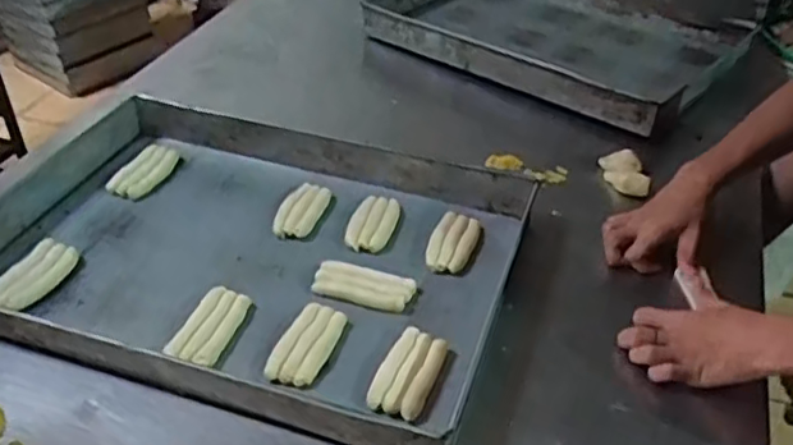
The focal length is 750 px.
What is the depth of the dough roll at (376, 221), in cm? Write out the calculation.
Edge pixels: (384, 196), (357, 251)
Actual size: about 7.7 cm
Size in the image = sqrt((384 - 357)^2 + (251 - 196)^2) = 61 px
Distance from the camera = focal length * actual size / size in the image = 750 * 7.7 / 61 = 94.7 cm
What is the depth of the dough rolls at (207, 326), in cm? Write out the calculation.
Edge pixels: (239, 293), (185, 361)
Actual size: about 9.2 cm
Size in the image = sqrt((239 - 185)^2 + (361 - 293)^2) = 87 px
Distance from the camera = focal length * actual size / size in the image = 750 * 9.2 / 87 = 79.3 cm
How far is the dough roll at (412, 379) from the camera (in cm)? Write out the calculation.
Edge pixels: (426, 332), (389, 414)
Actual size: about 8.8 cm
Size in the image = sqrt((426 - 389)^2 + (414 - 332)^2) = 90 px
Distance from the camera = focal length * actual size / size in the image = 750 * 8.8 / 90 = 73.3 cm
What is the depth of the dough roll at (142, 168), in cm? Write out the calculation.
Edge pixels: (117, 195), (174, 148)
Actual size: about 10.2 cm
Size in the image = sqrt((174 - 117)^2 + (195 - 148)^2) = 74 px
Distance from the camera = focal length * actual size / size in the image = 750 * 10.2 / 74 = 103.4 cm
